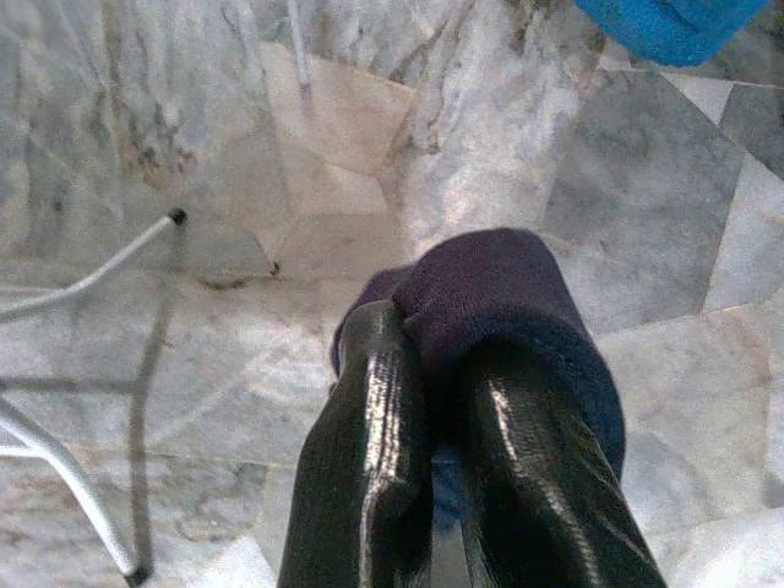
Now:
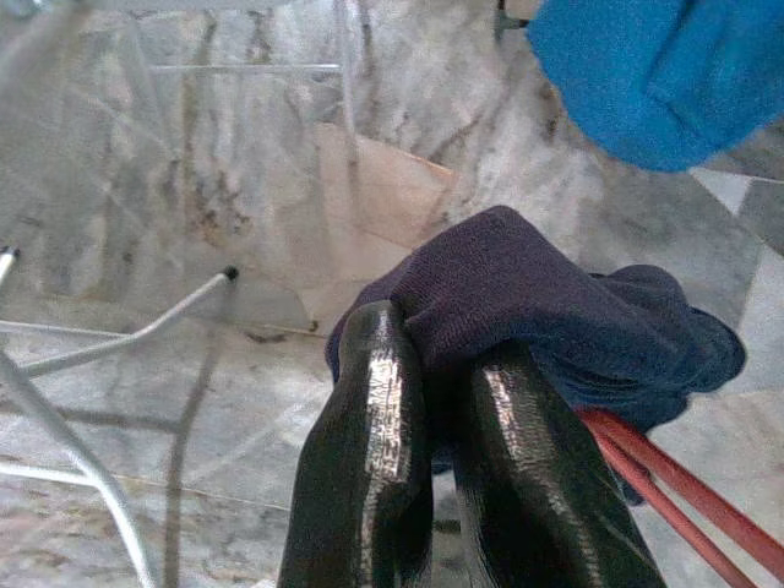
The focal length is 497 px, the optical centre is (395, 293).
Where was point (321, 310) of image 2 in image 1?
[281, 252]
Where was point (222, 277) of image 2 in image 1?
[168, 221]
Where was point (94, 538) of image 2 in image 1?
[54, 511]
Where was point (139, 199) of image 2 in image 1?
[63, 139]
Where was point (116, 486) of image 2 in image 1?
[68, 455]
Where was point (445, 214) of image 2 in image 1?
[410, 138]
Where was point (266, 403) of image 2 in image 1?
[230, 354]
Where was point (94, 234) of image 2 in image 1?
[15, 181]
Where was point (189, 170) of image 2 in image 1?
[119, 104]
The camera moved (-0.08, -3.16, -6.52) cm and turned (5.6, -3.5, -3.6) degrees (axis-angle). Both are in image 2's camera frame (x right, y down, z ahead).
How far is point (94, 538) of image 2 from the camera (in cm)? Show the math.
Match in image 1: (54, 511)
Lens distortion: small
Corrected for the turn = (54, 511) rotated by (-5.6, 3.5, 3.6) degrees = (68, 540)
Disparity in x = 68 - 94 = -26 px
Pixels from centre = 68 - 395 = -327 px
Depth = (focal length * move right - pixels from centre * move ahead) / disparity = (497 * (-0.08) - (-327) * (-6.52)) / (-26) = (-39.76 - 2132.04) / (-26) = -2171.8 / (-26) = 83.5 cm
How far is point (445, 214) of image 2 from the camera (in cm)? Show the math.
Match in image 1: (410, 138)
Lens distortion: small
Corrected for the turn = (410, 138) rotated by (-5.6, 3.5, 3.6) degrees = (448, 191)
Disparity in y = 191 - 214 = -23 px
Pixels from centre = 191 - 293 = -102 px
Depth = (focal length * move down - pixels from centre * move ahead) / disparity = (497 * (-3.16) - (-102) * (-6.52)) / (-23) = (-1570.52 - 665.04) / (-23) = -2235.56 / (-23) = 97.2 cm
